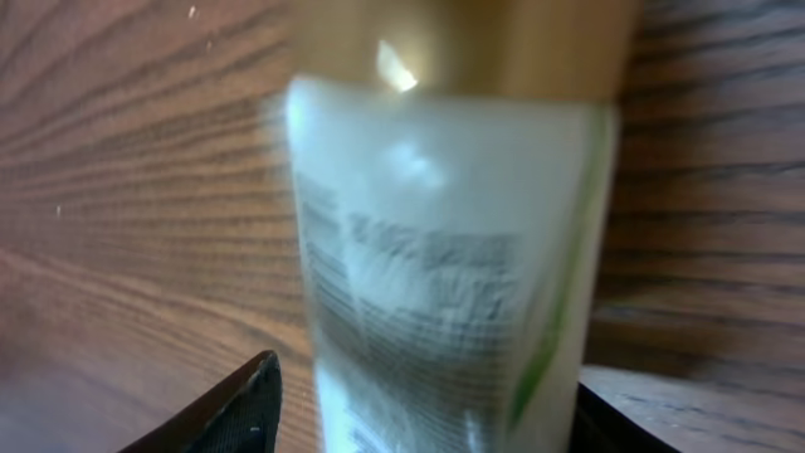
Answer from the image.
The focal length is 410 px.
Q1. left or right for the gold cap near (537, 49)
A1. right

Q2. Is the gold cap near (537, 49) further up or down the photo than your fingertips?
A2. up

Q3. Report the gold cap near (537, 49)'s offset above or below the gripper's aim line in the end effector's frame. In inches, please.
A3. up 2.7

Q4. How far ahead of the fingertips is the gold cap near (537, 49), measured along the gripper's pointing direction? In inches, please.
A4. 0.3

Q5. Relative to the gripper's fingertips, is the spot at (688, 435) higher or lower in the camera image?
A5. lower

